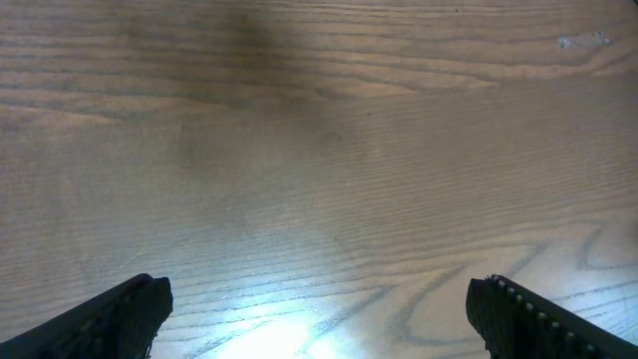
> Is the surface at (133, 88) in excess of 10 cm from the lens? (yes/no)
Yes
